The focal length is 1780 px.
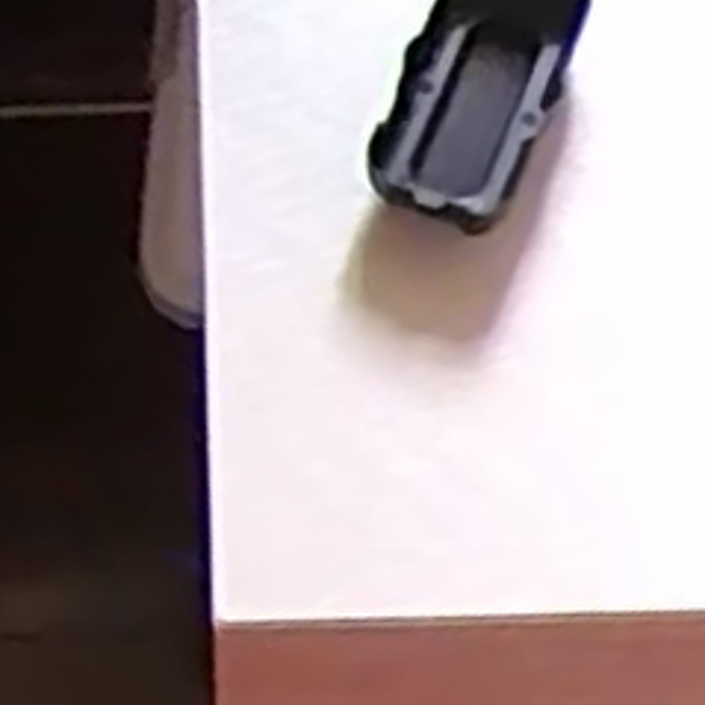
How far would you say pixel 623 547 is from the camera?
1.860ft

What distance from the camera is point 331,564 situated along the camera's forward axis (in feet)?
1.808

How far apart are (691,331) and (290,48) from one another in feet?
0.571

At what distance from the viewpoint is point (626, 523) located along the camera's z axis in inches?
22.53

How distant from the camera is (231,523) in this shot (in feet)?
1.821

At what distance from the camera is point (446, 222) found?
0.606m

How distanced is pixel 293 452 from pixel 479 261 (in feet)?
0.308

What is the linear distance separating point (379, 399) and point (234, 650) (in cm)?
10.1

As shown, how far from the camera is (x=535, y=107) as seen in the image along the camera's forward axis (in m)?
0.627

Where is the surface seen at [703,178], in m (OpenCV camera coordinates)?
(0.125, -0.062, 0.655)

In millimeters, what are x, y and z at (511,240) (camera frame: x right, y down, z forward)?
(54, -38, 611)

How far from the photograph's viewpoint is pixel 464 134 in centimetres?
62.2

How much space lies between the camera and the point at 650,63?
0.652 meters

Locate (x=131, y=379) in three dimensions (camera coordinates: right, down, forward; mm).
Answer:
(-179, 21, 1427)

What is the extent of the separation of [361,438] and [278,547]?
4.8 cm

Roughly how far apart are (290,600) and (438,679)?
5.0 cm

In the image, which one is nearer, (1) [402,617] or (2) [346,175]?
(1) [402,617]

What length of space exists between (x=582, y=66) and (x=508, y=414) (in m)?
0.134

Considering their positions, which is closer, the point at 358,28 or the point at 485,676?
the point at 485,676

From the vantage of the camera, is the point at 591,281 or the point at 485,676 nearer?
the point at 485,676

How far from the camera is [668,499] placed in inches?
23.15
